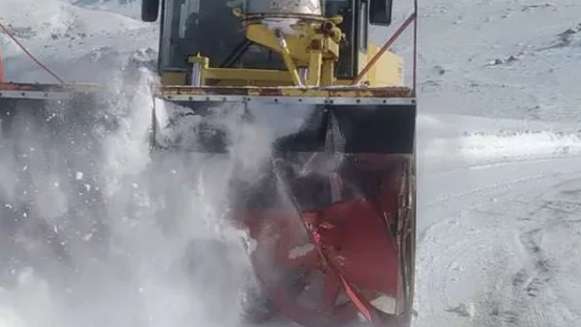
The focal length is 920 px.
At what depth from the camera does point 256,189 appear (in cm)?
615

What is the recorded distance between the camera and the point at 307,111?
5942mm

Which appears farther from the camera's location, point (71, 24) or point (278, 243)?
point (71, 24)

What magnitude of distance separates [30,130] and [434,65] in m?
48.3

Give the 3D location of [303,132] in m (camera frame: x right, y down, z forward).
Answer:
(0.08, -0.20, 5.99)

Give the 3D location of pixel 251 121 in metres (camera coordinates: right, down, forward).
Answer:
(-0.26, -0.28, 5.95)

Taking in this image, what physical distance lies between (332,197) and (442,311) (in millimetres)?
1578

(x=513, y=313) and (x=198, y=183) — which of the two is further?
(x=513, y=313)

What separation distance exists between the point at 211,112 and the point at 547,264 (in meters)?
4.57

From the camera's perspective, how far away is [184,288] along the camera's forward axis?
5.99 m

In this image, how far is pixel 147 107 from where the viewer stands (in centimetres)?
587

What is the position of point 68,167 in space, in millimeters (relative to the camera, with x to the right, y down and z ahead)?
(-1437, 23, 5910)

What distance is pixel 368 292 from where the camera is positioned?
6423 millimetres

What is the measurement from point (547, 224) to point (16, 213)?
24.3 ft

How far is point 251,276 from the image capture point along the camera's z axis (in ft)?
20.6

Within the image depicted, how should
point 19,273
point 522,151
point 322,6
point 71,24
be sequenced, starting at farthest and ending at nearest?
1. point 71,24
2. point 522,151
3. point 322,6
4. point 19,273

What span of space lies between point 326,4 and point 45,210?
3.12m

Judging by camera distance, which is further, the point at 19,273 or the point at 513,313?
the point at 513,313

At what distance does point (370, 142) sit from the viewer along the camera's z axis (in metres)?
6.10

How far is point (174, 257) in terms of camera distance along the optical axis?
590 centimetres

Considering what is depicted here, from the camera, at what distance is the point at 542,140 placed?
23316 mm

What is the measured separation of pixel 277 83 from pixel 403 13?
65407mm

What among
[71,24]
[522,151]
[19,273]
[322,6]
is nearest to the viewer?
[19,273]
